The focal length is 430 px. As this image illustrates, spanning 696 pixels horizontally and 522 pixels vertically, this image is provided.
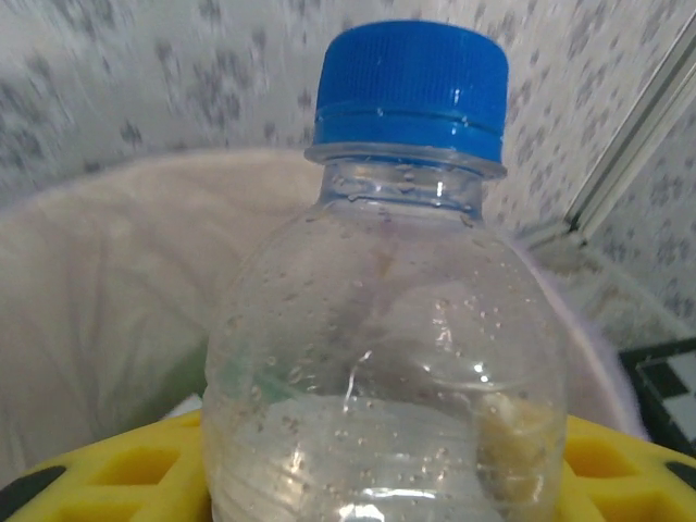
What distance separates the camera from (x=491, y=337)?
0.211ft

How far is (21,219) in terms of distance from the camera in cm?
18.5

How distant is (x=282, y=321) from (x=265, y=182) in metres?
0.174

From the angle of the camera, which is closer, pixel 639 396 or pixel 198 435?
pixel 198 435

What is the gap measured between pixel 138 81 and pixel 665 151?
63.4 cm

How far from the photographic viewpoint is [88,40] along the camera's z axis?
0.700 feet

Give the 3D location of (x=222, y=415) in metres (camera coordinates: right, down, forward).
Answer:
(-0.019, 0.023, 0.063)

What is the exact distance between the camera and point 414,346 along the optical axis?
0.061 meters

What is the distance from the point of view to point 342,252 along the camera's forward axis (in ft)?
0.229

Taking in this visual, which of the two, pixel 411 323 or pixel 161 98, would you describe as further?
pixel 161 98

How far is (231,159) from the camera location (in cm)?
21.8

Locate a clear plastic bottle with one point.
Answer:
[392, 326]

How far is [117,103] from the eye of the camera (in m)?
0.241

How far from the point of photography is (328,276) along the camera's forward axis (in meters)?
0.068

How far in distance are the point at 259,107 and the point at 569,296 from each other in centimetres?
47.4

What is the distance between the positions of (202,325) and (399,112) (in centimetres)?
26.4

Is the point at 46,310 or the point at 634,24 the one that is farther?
the point at 634,24

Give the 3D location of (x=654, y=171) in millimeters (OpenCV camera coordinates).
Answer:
(419, -126, 588)
